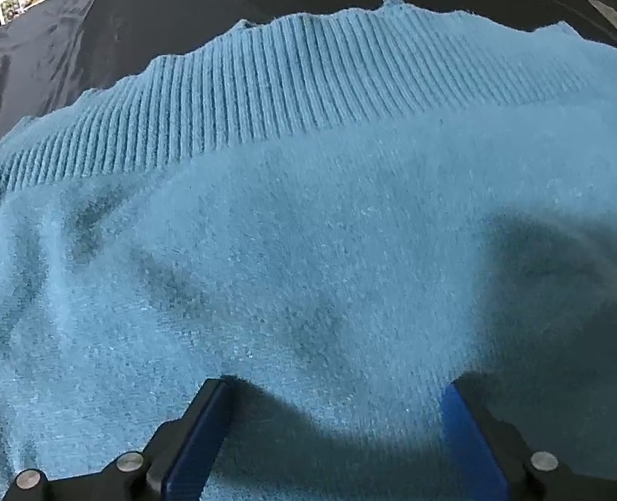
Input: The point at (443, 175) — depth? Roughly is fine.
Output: 6 in
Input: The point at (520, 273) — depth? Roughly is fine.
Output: 5 in
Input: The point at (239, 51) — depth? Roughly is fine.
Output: 7 in
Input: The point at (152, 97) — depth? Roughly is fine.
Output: 7 in
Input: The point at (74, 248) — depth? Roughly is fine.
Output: 5 in
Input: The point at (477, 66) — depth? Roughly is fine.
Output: 7 in
